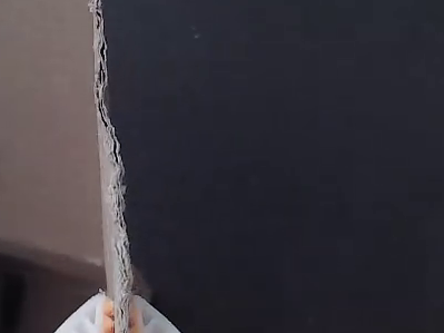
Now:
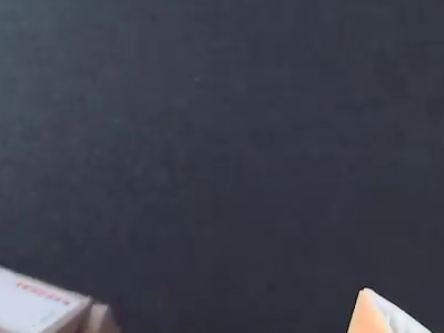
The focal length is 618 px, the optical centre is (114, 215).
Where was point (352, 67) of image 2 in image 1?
[433, 3]
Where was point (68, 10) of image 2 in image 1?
out of view
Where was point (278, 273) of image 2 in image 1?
[358, 238]
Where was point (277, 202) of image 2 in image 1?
[357, 153]
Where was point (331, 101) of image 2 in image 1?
[413, 40]
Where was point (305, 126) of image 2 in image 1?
[386, 66]
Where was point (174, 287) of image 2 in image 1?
[239, 251]
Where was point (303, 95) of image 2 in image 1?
[383, 29]
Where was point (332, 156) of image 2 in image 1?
[416, 103]
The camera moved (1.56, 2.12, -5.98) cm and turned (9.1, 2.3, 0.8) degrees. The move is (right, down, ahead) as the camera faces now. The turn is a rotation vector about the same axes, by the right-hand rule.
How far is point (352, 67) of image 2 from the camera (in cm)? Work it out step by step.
Match in image 1: (433, 3)
Lens distortion: too large to triangulate
Depth by eye ≈ 39.1 cm
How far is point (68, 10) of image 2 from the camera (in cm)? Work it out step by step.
Match in image 1: out of view, so can't triangulate
Depth by eye ≈ 44.3 cm
